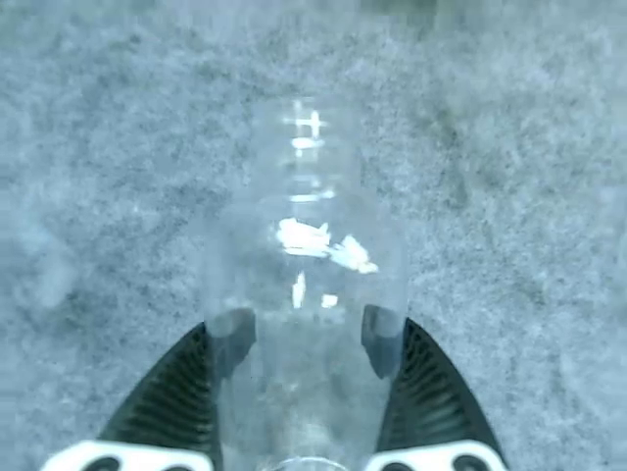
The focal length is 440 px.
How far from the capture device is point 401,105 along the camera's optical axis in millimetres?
142

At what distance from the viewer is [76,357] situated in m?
0.14

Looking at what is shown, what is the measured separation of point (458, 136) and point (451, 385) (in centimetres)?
8.3

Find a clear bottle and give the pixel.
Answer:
[306, 236]

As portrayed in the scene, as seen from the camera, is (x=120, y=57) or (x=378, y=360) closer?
(x=378, y=360)

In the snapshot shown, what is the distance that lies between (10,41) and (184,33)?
0.179 feet

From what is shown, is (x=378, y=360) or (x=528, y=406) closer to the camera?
(x=378, y=360)

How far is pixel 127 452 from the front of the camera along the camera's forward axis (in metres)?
0.07

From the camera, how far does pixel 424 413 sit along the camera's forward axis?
0.09 m

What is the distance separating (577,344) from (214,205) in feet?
0.41

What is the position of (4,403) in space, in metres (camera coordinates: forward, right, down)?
(0.136, -0.099, 0.052)

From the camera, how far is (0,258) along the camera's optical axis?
13.7 cm

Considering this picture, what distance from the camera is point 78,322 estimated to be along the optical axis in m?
0.14

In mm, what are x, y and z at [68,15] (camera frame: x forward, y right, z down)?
(138, -80, -69)

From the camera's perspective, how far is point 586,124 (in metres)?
0.14

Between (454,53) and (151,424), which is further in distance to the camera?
(454,53)

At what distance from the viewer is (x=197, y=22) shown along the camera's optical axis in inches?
5.50
